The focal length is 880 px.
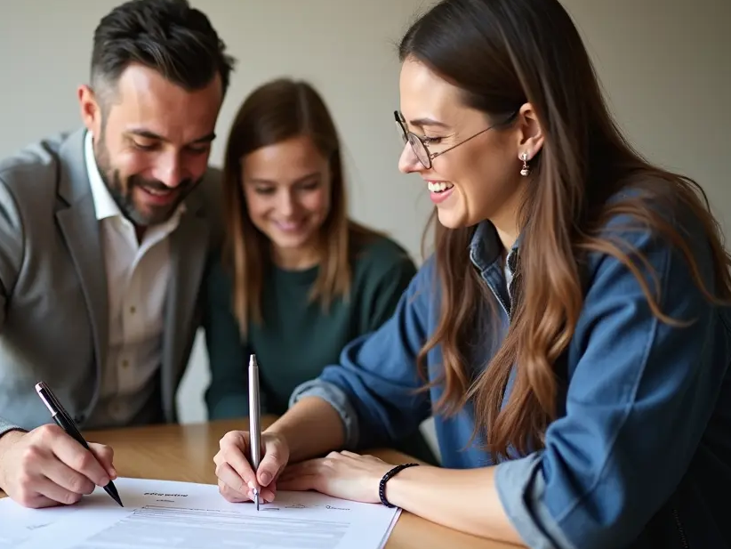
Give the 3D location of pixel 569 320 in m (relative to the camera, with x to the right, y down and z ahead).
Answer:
(0.26, 0.06, 1.14)

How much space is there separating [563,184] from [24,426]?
1.30 m

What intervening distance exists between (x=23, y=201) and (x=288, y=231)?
591 millimetres

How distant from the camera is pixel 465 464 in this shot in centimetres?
150

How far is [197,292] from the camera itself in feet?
6.74

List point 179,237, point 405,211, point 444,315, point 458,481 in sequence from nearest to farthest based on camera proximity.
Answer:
point 458,481
point 444,315
point 179,237
point 405,211

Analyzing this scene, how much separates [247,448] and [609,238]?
60 centimetres

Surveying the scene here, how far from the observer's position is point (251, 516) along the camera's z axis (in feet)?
3.78

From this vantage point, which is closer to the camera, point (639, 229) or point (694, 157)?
point (639, 229)

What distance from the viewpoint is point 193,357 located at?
3.02 meters

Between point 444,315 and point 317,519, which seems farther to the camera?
point 444,315

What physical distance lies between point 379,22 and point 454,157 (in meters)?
1.93

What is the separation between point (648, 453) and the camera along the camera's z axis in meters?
1.02

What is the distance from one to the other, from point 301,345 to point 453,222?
2.64 ft

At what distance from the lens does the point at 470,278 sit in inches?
58.3

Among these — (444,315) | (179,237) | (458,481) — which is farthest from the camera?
(179,237)

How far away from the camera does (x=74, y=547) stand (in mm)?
1019

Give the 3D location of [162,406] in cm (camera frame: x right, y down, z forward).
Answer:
(-48, 31, 206)

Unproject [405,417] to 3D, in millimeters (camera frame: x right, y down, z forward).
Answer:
(73, 260, 1604)

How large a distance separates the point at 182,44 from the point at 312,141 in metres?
0.39

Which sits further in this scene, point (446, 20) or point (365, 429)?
point (365, 429)

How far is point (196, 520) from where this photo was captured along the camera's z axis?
1.13 metres

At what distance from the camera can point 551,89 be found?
4.04 feet
